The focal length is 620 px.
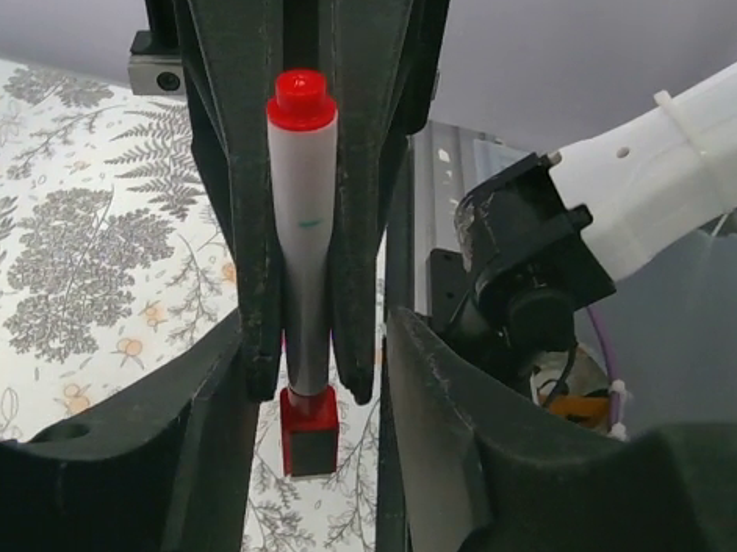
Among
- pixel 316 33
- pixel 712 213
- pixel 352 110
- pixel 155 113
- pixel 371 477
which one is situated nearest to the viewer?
pixel 352 110

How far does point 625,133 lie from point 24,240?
0.381m

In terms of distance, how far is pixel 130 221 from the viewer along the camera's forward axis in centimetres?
44.1

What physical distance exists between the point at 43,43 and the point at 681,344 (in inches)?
25.14

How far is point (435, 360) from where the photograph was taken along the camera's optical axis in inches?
4.16

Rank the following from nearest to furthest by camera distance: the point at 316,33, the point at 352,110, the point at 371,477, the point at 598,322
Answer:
the point at 352,110 < the point at 316,33 < the point at 371,477 < the point at 598,322

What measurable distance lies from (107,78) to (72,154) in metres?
0.122

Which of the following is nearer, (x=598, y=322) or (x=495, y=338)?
(x=495, y=338)

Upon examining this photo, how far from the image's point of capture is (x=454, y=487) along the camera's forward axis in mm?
72

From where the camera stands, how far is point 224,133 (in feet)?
0.331

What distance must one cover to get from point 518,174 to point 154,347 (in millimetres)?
243

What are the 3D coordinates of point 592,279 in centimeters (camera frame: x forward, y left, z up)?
(33.7, -12.0, -0.1)

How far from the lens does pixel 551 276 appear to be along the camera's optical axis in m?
0.332

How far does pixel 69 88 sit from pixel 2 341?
27.8cm

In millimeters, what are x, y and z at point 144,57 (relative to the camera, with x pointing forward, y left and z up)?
(152, 58, 57)

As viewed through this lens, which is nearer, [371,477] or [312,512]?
[312,512]

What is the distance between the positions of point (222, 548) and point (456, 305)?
377mm

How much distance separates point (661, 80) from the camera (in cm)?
59.1

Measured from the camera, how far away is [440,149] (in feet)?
2.011

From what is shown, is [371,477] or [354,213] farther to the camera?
[371,477]

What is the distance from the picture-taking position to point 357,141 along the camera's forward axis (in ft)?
0.334

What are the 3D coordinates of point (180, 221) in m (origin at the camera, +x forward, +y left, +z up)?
(0.454, 0.142, 0.041)

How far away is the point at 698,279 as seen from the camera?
0.574 m
